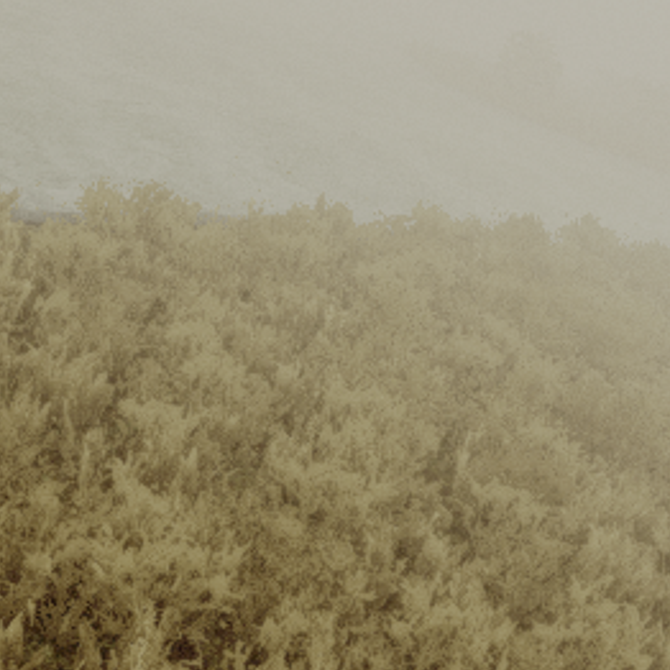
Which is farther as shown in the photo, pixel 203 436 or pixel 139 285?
pixel 139 285

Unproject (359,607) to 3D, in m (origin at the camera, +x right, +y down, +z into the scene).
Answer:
(0.09, 1.27, 4.47)

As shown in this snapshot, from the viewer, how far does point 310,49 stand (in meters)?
25.7

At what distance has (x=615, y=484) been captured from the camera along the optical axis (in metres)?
6.87

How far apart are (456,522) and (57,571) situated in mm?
2810

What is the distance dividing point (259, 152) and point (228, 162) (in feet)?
3.91

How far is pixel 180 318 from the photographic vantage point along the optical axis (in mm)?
6391

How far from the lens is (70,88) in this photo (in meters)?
11.8

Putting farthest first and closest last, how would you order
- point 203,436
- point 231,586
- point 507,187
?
1. point 507,187
2. point 203,436
3. point 231,586

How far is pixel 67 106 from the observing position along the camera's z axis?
11.0m

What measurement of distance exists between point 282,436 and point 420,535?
994mm

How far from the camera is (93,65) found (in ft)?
44.3

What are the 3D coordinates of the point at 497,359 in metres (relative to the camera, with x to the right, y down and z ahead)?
(1.36, 0.13, 7.41)

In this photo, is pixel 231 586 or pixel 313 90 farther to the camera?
pixel 313 90

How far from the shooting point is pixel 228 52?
1955 cm

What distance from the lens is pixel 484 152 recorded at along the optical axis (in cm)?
2023

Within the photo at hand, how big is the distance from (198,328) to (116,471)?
1629 millimetres

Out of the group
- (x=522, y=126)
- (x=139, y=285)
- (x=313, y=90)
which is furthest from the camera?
(x=522, y=126)

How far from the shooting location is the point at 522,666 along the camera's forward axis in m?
4.14

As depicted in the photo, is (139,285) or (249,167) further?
(249,167)

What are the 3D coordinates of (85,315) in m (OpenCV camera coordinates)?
(-1.60, -0.14, 5.21)

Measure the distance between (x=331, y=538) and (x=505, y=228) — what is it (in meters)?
6.97

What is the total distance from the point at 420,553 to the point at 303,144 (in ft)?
32.8
